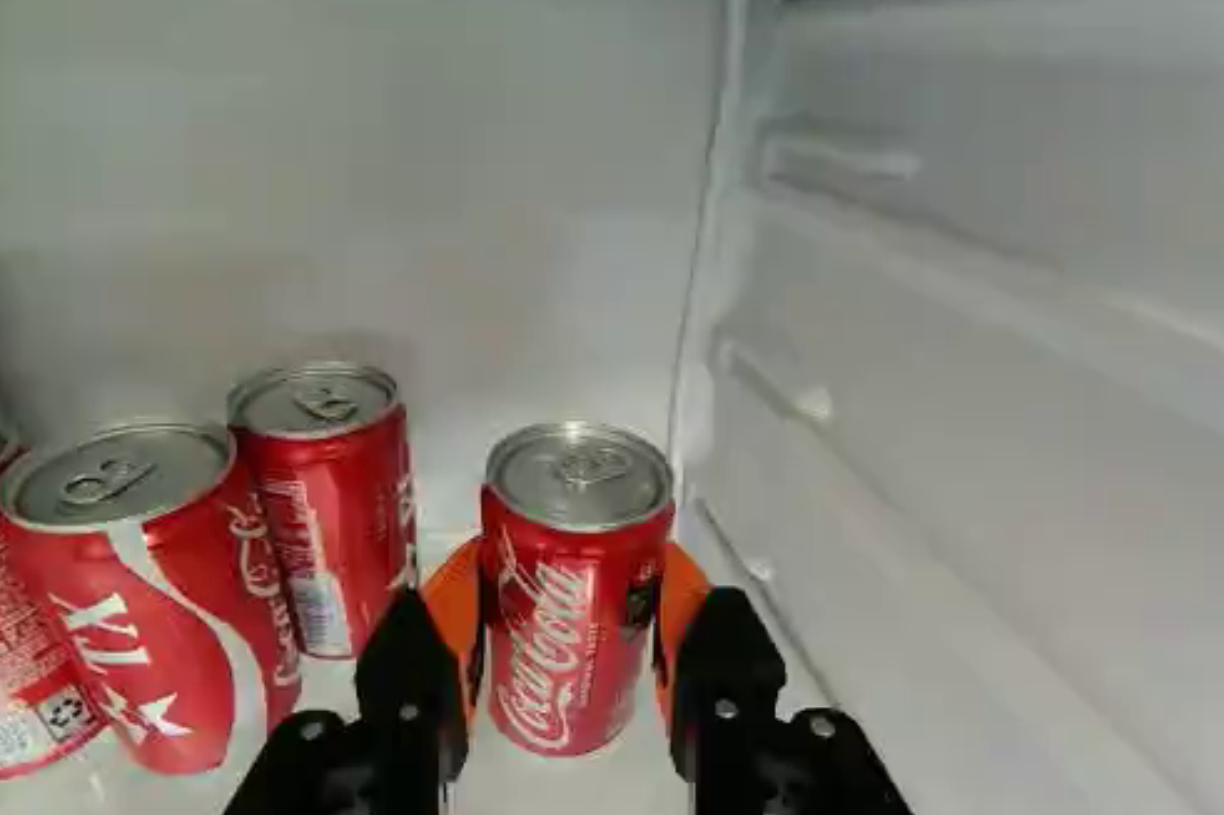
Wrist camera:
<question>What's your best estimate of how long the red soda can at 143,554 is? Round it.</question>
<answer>11 centimetres.</answer>
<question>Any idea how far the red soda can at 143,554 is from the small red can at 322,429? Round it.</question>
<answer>6 centimetres.</answer>
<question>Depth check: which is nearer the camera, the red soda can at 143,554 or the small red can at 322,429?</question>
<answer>The red soda can.</answer>
